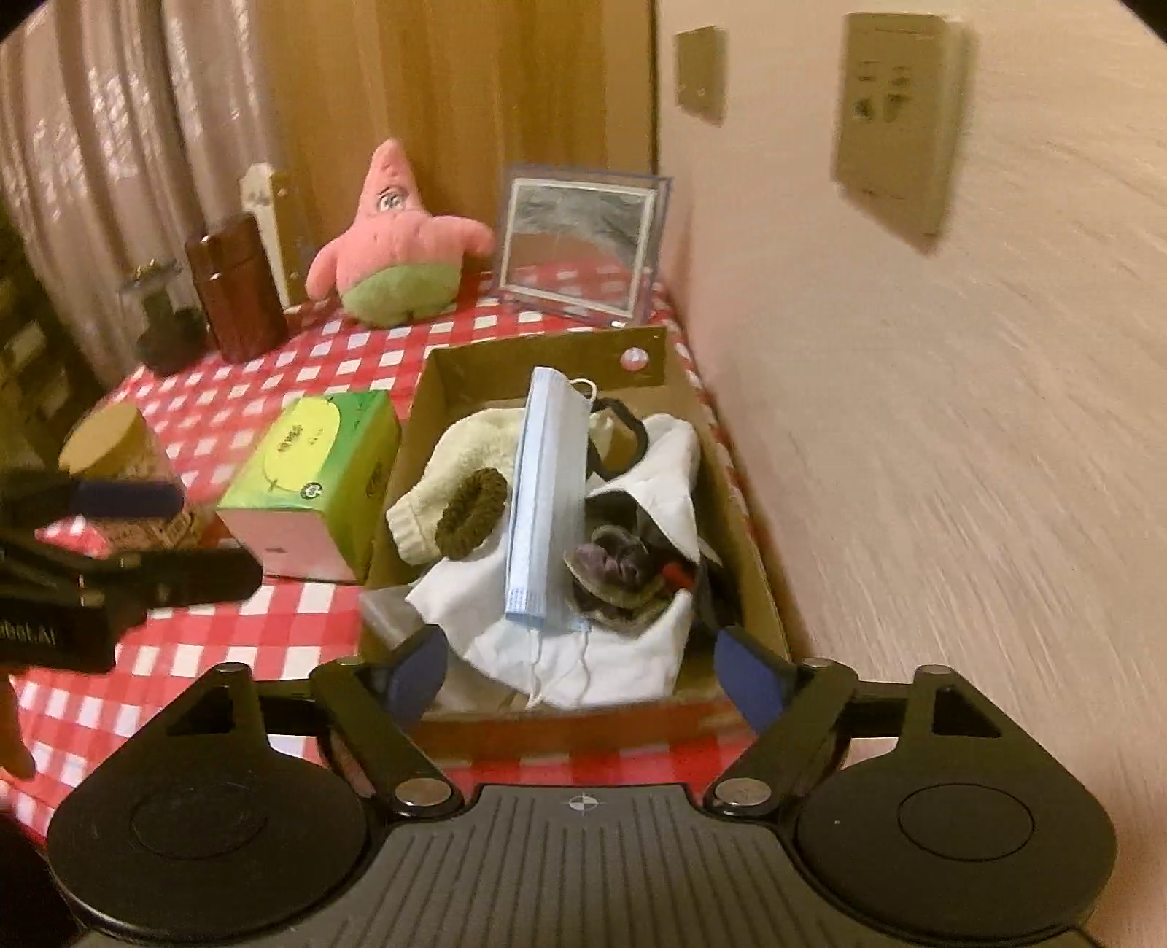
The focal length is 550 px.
Prompt: In the image, is the pink starfish plush near (398, 241) up or down from the folded light-blue face mask near (548, 496)?
Response: up

Prompt: which way does the dark jar near (157, 314) need to move to get to the cardboard box near (511, 362)? left or right?
Response: right

Prompt: Toward the cardboard box near (511, 362): does the brown hair scrunchie near (471, 515) go closer to the camera or farther from the camera?
Response: farther

Prompt: To head to the pink starfish plush near (398, 241), should the dark crumpled fabric near (621, 566) move down or up in the image?
Response: up

Prompt: I need the image direction: is the green tissue box near (314, 482) up or down from the brown wooden case near (234, 289) in this shot?
Response: down

Prompt: To end up at the brown wooden case near (234, 289), should the dark crumpled fabric near (621, 566) be nudged left or right?
Response: left

Prompt: If you start at the dark jar near (157, 314) and move toward the brown hair scrunchie near (471, 515) in the picture, do you go down or up?
Response: down

Prompt: What displacement of the pink starfish plush near (398, 241), in camera-frame left/right, up/down and forward/back, would make it coincide with the white cloth near (635, 657)? (Unit: m) Round it.
Response: right by 0.25 m, down by 0.39 m, back by 0.30 m

